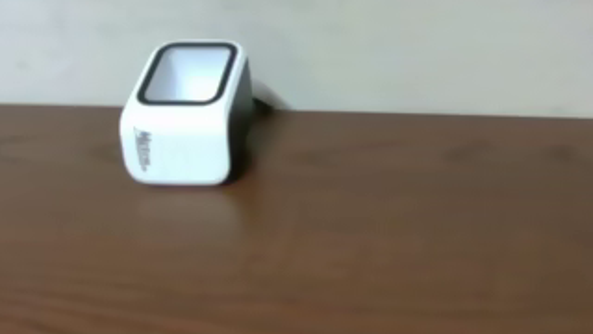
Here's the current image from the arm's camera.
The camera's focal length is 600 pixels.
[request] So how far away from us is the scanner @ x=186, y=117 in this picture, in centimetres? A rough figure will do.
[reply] It's about 49 cm away.
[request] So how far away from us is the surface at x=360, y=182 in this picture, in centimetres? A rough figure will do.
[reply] It's about 49 cm away.
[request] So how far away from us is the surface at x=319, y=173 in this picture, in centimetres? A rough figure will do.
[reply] It's about 52 cm away.
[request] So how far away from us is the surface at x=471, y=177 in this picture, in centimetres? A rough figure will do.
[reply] It's about 49 cm away.
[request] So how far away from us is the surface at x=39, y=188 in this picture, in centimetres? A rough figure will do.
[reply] It's about 54 cm away.
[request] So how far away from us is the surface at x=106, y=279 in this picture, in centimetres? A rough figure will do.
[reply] It's about 41 cm away.
